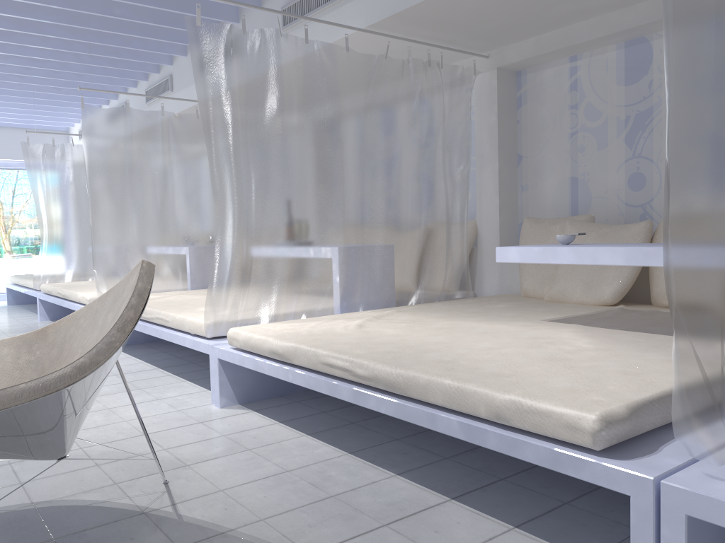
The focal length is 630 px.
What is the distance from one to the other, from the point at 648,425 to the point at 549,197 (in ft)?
9.00

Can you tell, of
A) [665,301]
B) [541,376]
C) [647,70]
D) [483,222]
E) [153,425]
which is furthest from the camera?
[483,222]

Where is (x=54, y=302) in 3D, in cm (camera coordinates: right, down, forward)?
(-290, 29, 590)

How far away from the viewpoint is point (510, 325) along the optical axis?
106 inches

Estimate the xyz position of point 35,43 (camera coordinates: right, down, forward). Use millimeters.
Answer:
(-2713, -1896, 5214)

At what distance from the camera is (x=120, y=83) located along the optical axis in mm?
6644

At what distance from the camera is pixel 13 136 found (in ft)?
29.0

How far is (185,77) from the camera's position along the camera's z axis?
5.69m

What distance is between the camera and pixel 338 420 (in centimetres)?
278

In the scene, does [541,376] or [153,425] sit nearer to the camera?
[541,376]

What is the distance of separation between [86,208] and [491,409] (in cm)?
625

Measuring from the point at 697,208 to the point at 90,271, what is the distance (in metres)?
6.67

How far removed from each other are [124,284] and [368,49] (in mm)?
2584

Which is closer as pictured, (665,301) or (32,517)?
(32,517)

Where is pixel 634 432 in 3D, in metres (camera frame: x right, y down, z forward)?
(0.65, 0.38, 1.49)

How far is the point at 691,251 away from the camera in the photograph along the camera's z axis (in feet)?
4.54

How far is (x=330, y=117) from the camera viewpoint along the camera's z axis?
3.39m

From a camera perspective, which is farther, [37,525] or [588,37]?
[588,37]

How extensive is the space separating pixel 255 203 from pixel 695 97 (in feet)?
7.31

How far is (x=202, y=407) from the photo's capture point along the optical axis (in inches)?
120

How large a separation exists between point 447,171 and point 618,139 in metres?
1.03

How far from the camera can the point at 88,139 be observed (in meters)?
4.74

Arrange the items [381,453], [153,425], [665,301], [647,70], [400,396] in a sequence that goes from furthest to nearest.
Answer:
[647,70]
[665,301]
[153,425]
[381,453]
[400,396]
